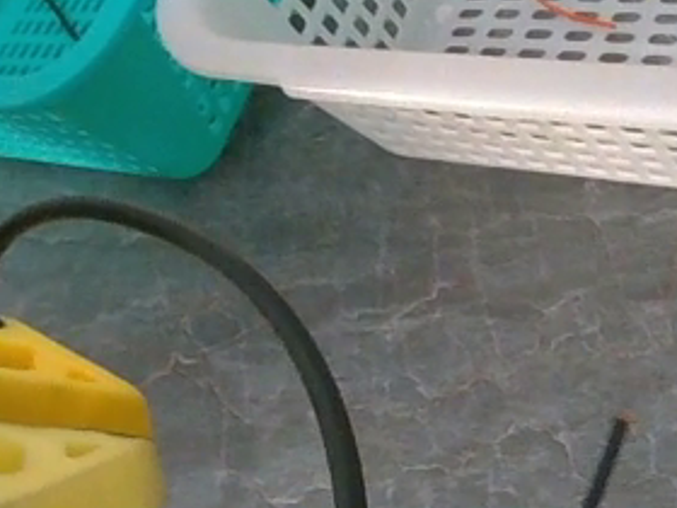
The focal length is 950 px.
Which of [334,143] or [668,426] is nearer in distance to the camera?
[668,426]

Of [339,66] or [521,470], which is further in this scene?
[521,470]

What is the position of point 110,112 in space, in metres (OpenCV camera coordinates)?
(-0.078, -0.049, 0.326)

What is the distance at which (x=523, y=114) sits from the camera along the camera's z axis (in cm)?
22.7

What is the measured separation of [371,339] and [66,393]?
170 mm

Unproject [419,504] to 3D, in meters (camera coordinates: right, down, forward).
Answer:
(0.026, 0.079, 0.298)

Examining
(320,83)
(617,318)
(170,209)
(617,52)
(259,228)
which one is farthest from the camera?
(170,209)

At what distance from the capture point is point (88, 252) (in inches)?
16.14

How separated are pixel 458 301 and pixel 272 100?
5.36 inches

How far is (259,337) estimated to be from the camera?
35.3 cm

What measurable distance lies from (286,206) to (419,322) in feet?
0.266

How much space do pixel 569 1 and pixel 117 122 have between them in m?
0.177

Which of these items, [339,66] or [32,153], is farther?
[32,153]

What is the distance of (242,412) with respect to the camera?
34.0 cm

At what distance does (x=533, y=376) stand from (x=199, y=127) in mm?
160

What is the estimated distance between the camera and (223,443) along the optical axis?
33.8cm

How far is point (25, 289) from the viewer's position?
41.4 cm

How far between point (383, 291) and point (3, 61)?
271 mm

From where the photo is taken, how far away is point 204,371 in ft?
1.165

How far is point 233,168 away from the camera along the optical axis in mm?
400

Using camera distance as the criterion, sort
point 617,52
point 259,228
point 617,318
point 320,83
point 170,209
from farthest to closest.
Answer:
point 170,209, point 259,228, point 617,52, point 617,318, point 320,83

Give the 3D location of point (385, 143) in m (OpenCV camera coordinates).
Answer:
(0.017, -0.040, 0.343)

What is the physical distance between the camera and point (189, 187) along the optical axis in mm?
404
